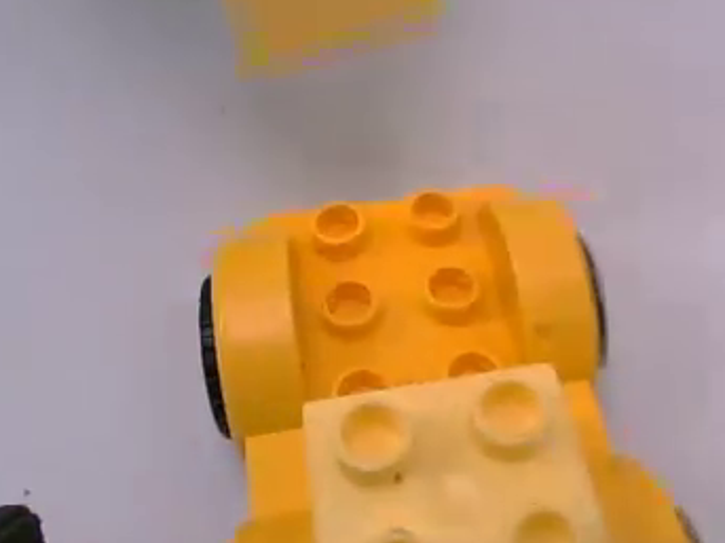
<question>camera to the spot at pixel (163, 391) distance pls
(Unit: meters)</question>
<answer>Approximately 0.15 metres.</answer>
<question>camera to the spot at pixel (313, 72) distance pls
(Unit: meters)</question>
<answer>Approximately 0.20 metres.</answer>
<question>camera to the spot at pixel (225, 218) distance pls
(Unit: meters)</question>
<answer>Approximately 0.17 metres.</answer>
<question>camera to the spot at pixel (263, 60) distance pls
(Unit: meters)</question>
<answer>Approximately 0.12 metres.</answer>
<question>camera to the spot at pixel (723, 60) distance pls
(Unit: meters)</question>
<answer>Approximately 0.19 metres.</answer>
